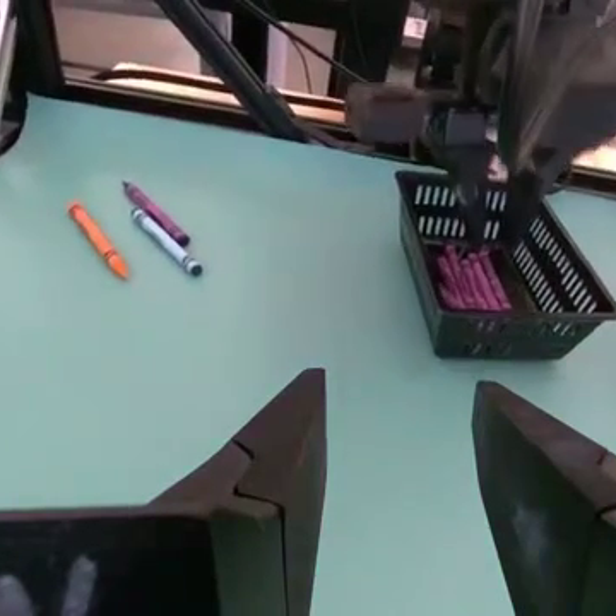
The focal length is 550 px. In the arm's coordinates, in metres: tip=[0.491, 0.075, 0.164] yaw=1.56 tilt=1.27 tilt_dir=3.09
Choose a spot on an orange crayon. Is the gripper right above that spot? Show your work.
Orange crayon: at (101, 245)
Spot straight below the gripper: below the picture
Offset right in the picture ≈ -0.162 m
Offset up in the picture ≈ 0.234 m
Picture right, in the arm's axes = (cos(yaw), sin(yaw)) = (cos(1.56), sin(1.56)) = (0.011, 1.000)
Picture up, in the arm's axes = (-sin(yaw), cos(yaw)) = (-1.000, 0.011)
Move = offset right × picture right + offset up × picture up = -0.162 × (0.011, 1.000) + 0.234 × (-1.000, 0.011) = (-0.236, -0.159) m
Target = tip + move = (0.491, 0.075) + (-0.236, -0.159) = (0.255, -0.084) m
Distance to move = √((-0.236)² + (-0.159)²) = 0.285 m
Lined up (within 0.02 m)? 0.285 ≥ 0.02, so no
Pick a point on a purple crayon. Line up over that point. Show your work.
Purple crayon: at (132, 190)
Spot straight below the gripper: below the picture
Offset right in the picture ≈ -0.163 m
Offset up in the picture ≈ 0.304 m
Picture right, in the arm's axes = (cos(yaw), sin(yaw)) = (cos(1.56), sin(1.56)) = (0.011, 1.000)
Picture up, in the arm's axes = (-sin(yaw), cos(yaw)) = (-1.000, 0.011)
Move = offset right × picture right + offset up × picture up = -0.163 × (0.011, 1.000) + 0.304 × (-1.000, 0.011) = (-0.306, -0.160) m
Target = tip + move = (0.491, 0.075) + (-0.306, -0.160) = (0.185, -0.085) m
Distance to move = √((-0.306)² + (-0.160)²) = 0.345 m
Lined up already (within 0.02 m)? 0.345 ≥ 0.02, so no
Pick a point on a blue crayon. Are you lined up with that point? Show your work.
Blue crayon: at (144, 221)
Spot straight below the gripper: below the picture
Offset right in the picture ≈ -0.145 m
Offset up in the picture ≈ 0.269 m
Picture right, in the arm's axes = (cos(yaw), sin(yaw)) = (cos(1.56), sin(1.56)) = (0.011, 1.000)
Picture up, in the arm's axes = (-sin(yaw), cos(yaw)) = (-1.000, 0.011)
Move = offset right × picture right + offset up × picture up = -0.145 × (0.011, 1.000) + 0.269 × (-1.000, 0.011) = (-0.271, -0.142) m
Target = tip + move = (0.491, 0.075) + (-0.271, -0.142) = (0.220, -0.067) m
Distance to move = √((-0.271)² + (-0.142)²) = 0.306 m
Lined up (within 0.02 m)? 0.306 ≥ 0.02, so no
